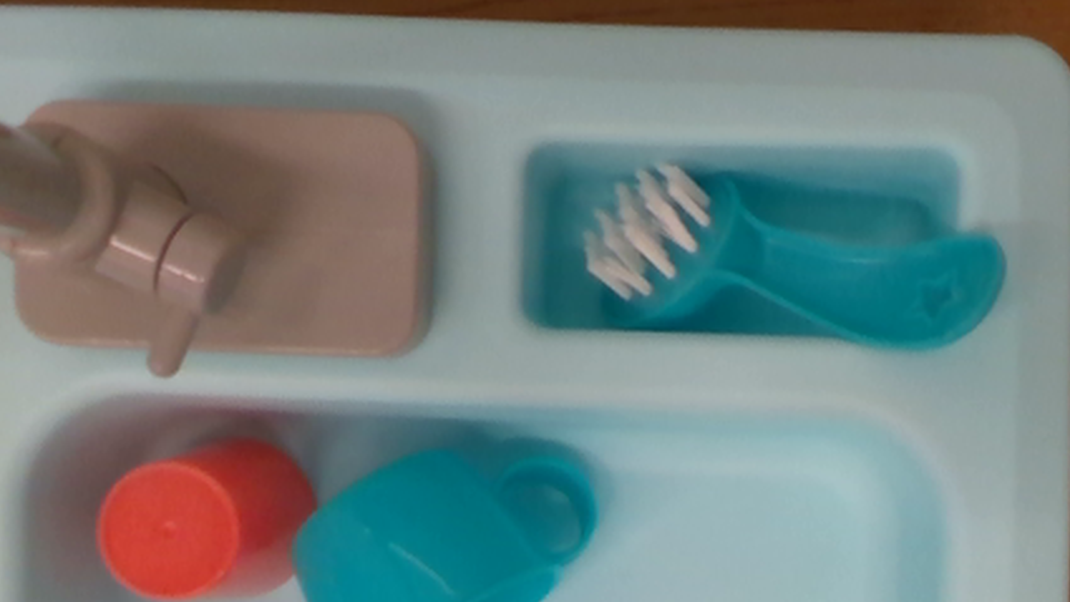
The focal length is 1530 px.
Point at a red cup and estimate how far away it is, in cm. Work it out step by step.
Pixel: (200, 525)
Opposite edges: (203, 448), (211, 596)
Apparent size = √((211 − 203)² + (596 − 448)²) = 148 px
Physical size ≈ 3.4 cm
Depth = focal length × physical size / apparent size = 1530 × 3.4 / 148 = 35.1 cm
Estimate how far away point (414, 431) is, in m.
0.388
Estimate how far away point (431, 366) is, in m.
0.327
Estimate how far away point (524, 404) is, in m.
0.330
